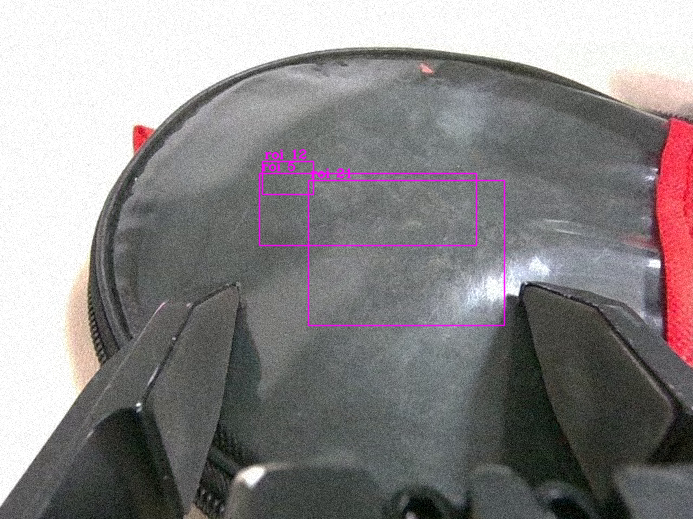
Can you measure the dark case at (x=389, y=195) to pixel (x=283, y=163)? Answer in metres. 0.037 m
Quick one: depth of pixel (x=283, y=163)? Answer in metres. 0.142 m
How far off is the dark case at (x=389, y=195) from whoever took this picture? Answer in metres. 0.136 m
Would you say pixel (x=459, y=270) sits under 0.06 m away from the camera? no
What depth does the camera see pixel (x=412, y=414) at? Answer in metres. 0.095 m
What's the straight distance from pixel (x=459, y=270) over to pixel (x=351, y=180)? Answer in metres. 0.047 m
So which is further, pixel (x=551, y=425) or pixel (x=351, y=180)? pixel (x=351, y=180)
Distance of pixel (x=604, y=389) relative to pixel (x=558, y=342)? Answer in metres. 0.018 m
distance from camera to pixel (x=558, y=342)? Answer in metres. 0.089 m
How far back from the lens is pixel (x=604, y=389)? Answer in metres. 0.072 m
